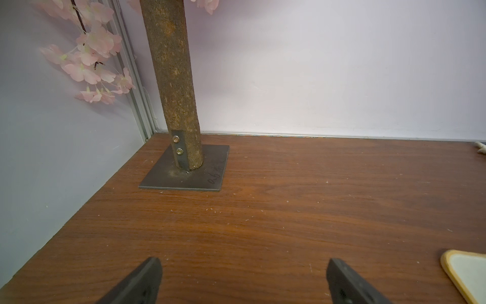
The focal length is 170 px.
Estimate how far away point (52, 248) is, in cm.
21.4
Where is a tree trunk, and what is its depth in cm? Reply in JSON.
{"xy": [164, 17], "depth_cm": 20.1}
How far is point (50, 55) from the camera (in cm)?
25.8
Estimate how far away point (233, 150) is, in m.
0.391
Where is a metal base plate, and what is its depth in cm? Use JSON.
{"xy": [166, 176], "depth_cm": 31.3}
